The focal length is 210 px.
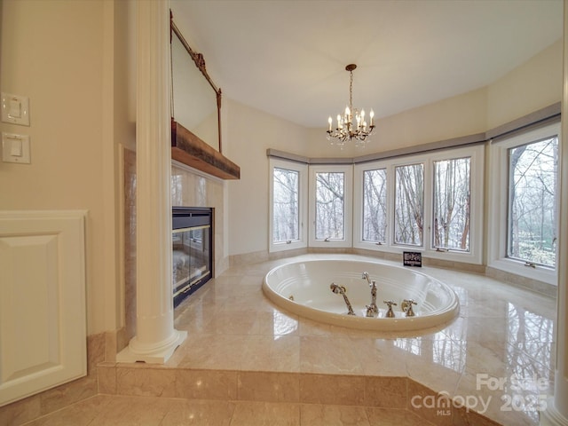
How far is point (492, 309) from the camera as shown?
1.66 meters

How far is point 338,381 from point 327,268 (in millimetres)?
1846

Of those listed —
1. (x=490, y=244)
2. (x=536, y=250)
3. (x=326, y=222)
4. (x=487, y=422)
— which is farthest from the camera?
(x=326, y=222)

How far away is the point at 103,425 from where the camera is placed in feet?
2.99

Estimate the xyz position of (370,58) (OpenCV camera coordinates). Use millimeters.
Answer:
(796, -1424, 1949)

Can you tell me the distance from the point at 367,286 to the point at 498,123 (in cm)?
229

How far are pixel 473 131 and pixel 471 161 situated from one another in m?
0.36

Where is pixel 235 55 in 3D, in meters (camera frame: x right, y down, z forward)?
(-0.44, -1.44, 1.94)

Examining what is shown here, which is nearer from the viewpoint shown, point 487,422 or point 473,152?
point 487,422

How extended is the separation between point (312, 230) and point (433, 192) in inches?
69.6

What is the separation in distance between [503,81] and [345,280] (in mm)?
2761

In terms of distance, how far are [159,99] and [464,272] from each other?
3395 millimetres

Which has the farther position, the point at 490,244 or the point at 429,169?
the point at 429,169

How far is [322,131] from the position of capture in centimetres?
355

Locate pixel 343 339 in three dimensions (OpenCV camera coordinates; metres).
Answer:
(0.35, 0.75, 1.26)

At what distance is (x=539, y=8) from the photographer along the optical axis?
1475mm

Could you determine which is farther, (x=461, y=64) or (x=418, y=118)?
(x=418, y=118)

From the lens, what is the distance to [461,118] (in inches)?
102

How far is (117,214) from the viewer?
1.09 metres

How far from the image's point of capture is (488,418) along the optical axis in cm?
82

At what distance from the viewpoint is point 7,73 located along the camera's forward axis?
2.88 ft

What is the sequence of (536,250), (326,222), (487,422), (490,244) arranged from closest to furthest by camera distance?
(487,422) → (536,250) → (490,244) → (326,222)

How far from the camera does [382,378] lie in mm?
983
